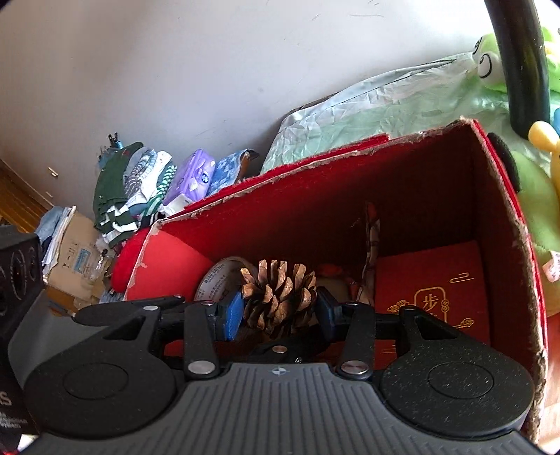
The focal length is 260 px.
### distance camera pixel x=465, y=48
30.7 centimeters

### Distance from camera to pixel x=336, y=257: does it exceed 50 centimeters? Reply YES or NO.
NO

### Judging from the image, how far is pixel x=505, y=226 from pixel x=338, y=384?
9.2 centimeters

### What's nearer the camera in this picture, pixel x=505, y=226 or pixel x=239, y=12?
Pixel x=505, y=226

### How far from the camera would you say pixel x=394, y=330 is?
8.5 centimeters

